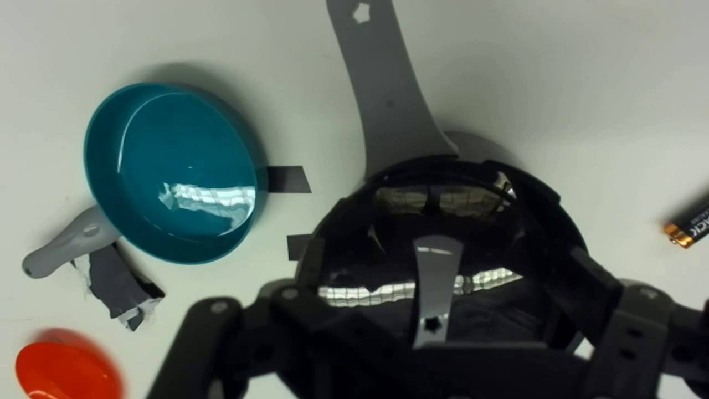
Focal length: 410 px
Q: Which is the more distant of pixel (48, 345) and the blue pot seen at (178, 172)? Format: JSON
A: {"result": "pixel (48, 345)"}
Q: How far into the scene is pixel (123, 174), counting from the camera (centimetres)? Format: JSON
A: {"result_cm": 27.4}
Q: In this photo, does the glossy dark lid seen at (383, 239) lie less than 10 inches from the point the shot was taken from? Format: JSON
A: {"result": true}
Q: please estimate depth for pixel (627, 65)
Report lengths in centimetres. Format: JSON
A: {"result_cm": 20.0}
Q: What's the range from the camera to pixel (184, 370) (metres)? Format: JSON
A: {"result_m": 0.086}
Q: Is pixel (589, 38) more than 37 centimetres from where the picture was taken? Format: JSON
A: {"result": false}
